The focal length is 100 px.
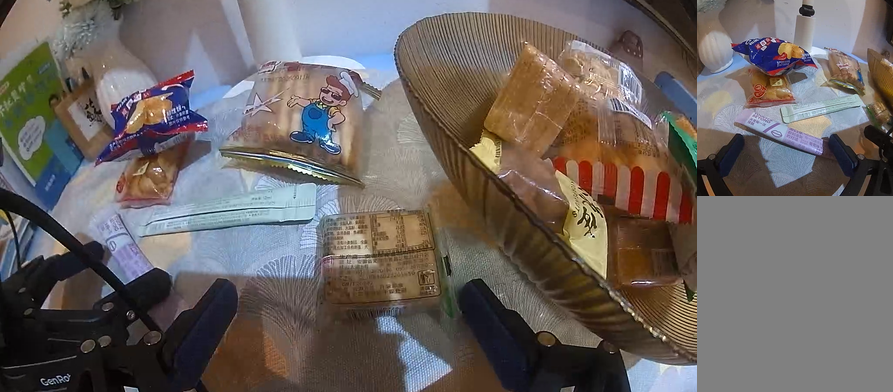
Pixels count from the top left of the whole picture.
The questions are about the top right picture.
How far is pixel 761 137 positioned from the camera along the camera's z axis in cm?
10.3

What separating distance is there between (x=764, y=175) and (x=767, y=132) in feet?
0.16

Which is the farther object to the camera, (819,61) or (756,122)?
(819,61)

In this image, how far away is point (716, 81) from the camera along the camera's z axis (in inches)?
6.23

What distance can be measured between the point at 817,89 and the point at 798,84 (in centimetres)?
3.1

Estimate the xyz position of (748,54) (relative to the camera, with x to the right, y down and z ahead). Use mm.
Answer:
(-57, -57, 110)

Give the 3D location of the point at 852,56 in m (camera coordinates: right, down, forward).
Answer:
(0.238, -0.169, 0.336)

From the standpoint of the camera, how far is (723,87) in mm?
148

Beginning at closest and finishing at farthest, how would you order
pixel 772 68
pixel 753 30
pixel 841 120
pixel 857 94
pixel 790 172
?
pixel 790 172, pixel 772 68, pixel 841 120, pixel 857 94, pixel 753 30

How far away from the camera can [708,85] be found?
0.15 metres

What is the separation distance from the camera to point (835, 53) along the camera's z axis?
0.521ft

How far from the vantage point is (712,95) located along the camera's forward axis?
132mm

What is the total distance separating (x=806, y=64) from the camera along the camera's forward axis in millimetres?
126

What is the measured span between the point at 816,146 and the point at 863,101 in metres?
0.14

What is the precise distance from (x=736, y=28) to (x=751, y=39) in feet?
0.55

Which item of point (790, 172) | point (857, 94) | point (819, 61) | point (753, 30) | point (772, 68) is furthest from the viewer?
point (753, 30)

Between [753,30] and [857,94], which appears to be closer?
[857,94]

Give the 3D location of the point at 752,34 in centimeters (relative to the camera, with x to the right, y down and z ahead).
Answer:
(-11.5, -18.5, 22.3)

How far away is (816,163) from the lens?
0.09 metres

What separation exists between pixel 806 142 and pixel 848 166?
0.172 feet

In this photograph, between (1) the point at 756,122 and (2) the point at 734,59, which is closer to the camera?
(1) the point at 756,122

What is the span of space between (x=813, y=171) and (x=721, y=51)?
0.871 feet

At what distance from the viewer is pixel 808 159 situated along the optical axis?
0.09 meters
